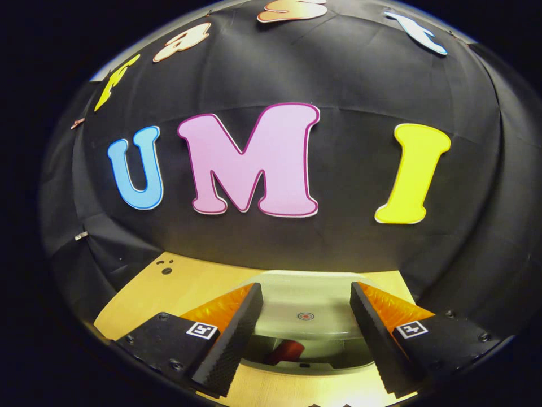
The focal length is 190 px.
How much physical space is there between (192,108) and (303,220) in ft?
1.451

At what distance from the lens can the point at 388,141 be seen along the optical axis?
30.5 centimetres

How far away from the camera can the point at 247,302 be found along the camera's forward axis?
109 millimetres

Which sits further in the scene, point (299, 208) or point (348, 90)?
point (299, 208)

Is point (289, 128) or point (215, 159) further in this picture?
point (215, 159)

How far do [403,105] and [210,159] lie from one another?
46.7cm

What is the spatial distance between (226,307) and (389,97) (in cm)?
45.9

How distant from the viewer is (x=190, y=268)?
0.728 m

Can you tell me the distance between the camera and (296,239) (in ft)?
1.648

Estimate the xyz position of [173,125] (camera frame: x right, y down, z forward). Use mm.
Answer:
(-275, -235, 396)

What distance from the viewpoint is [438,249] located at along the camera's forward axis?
0.401 m

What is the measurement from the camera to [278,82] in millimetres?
305

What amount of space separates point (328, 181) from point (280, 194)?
0.118 meters

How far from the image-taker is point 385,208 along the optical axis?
1.263 ft

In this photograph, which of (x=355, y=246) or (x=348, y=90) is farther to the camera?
(x=355, y=246)

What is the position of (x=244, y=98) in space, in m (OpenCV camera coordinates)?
(-0.072, -0.262, 0.336)

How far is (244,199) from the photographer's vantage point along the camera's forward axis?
1.510 ft
